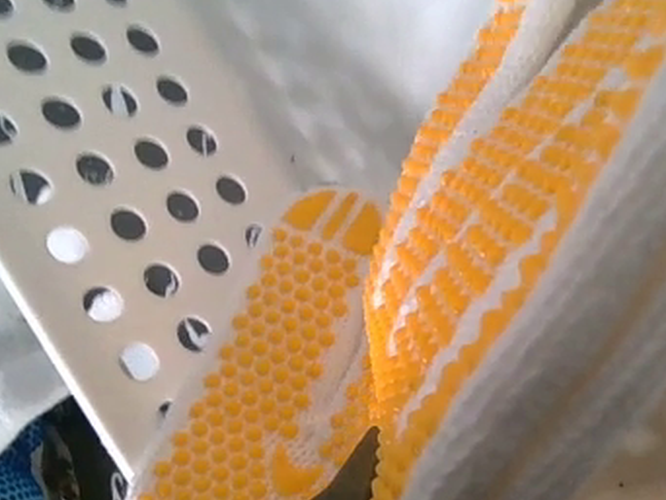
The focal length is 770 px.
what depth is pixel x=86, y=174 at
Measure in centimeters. approximately 18.6 cm
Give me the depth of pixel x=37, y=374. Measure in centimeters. approximately 29.7 cm
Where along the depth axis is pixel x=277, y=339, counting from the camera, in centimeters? approximately 16.8 cm
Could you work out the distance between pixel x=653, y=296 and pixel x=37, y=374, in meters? approximately 0.276 m
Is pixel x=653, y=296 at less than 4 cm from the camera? nope
